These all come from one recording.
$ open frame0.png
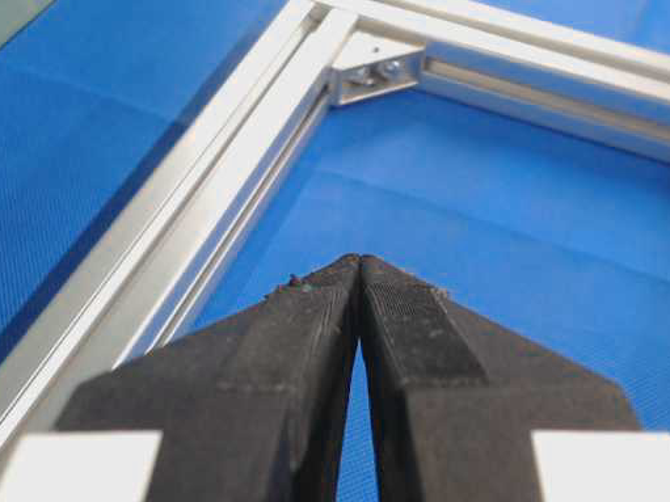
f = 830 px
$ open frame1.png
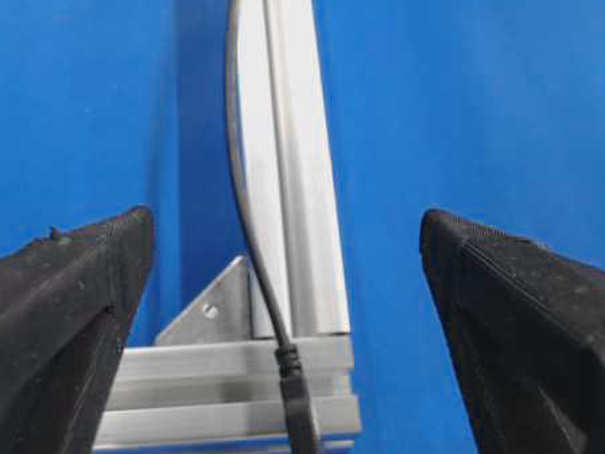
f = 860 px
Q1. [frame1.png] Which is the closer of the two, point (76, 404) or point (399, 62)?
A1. Point (76, 404)

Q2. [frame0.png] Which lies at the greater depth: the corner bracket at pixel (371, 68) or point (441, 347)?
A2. The corner bracket at pixel (371, 68)

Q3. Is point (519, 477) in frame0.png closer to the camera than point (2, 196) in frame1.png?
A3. Yes

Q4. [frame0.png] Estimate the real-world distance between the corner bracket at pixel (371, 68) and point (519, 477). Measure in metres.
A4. 0.29 meters

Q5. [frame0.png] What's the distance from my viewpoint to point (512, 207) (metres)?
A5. 0.31 meters

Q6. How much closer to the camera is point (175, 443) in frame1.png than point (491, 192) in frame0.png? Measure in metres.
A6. 0.08 meters

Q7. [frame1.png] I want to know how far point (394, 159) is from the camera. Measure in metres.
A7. 0.32 meters

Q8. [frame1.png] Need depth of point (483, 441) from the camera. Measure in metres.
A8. 0.13 meters

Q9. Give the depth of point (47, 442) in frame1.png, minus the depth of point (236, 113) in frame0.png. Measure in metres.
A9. -0.19 meters

